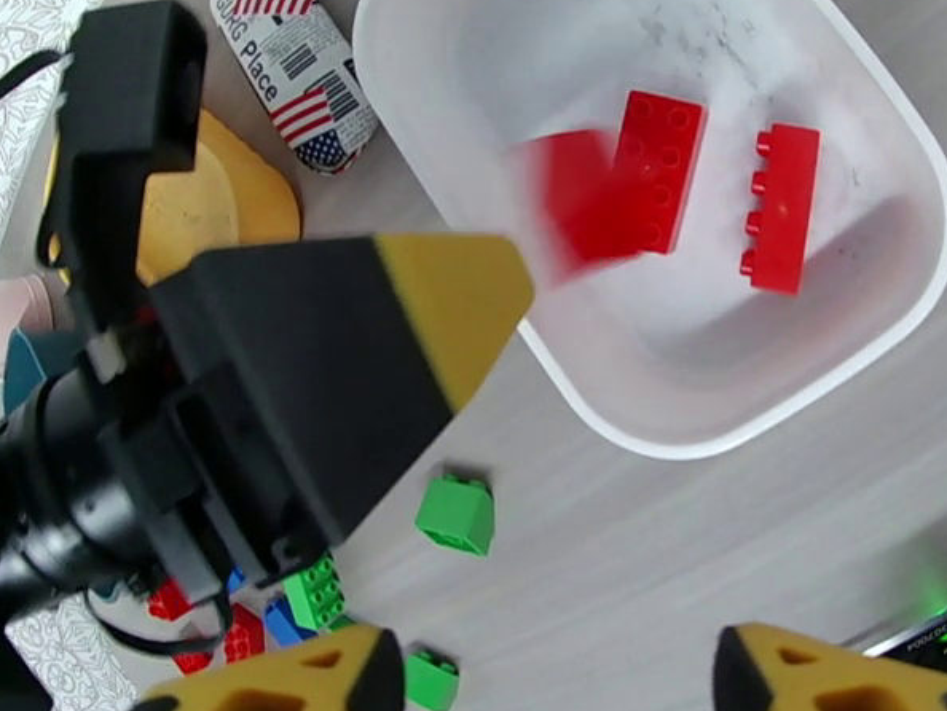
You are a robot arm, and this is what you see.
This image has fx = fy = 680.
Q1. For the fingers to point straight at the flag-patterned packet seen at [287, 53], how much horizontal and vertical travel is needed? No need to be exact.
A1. You'd go 151 mm left and 71 mm up.

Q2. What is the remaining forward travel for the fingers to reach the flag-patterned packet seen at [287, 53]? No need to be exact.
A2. Roughly 286 mm.

